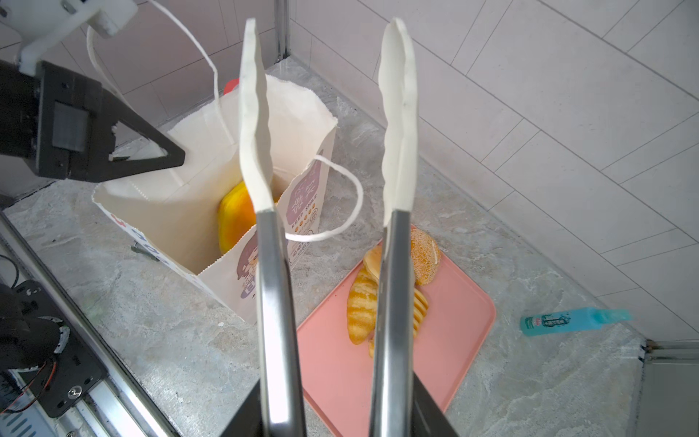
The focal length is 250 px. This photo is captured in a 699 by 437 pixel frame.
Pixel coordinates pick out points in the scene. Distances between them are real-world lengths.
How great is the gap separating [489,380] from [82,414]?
0.662m

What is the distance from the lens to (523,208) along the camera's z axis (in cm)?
57.9

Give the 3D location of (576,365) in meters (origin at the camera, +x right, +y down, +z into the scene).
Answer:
(0.494, 0.247, 0.503)

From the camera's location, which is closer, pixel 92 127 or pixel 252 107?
pixel 252 107

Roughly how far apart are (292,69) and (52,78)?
65.4 cm

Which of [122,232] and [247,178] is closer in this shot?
[247,178]

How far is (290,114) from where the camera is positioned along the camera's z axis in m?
0.318

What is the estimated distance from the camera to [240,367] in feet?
1.327

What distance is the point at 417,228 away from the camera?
526 millimetres

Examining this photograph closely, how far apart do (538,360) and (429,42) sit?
0.638m

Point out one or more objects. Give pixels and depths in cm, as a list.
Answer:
- pink tray [465, 325]: 49.0 cm
- sesame bun [425, 260]: 47.8 cm

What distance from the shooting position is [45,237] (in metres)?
0.433

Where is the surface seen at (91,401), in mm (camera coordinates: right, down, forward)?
(-362, 227, 361)

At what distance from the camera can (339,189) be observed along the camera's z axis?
56.8cm

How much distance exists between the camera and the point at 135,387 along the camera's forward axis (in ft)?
1.230

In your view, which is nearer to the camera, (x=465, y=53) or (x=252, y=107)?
(x=252, y=107)

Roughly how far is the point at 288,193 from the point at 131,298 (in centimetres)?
36.8

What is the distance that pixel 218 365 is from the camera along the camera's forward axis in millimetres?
401
